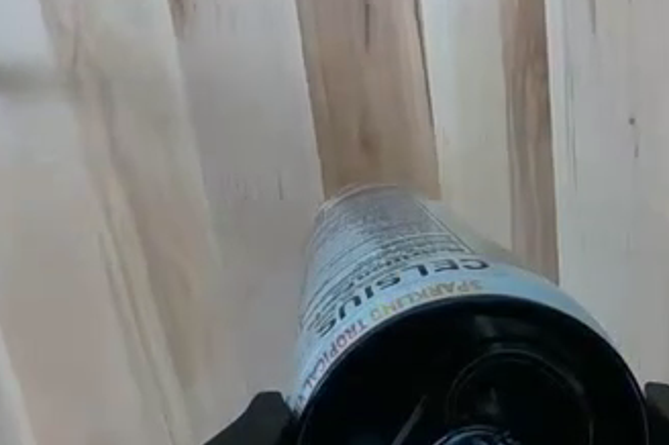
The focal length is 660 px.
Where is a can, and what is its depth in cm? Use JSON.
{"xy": [468, 397], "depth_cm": 9.5}
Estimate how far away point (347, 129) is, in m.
0.25
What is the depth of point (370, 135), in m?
0.25
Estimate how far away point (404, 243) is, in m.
0.12
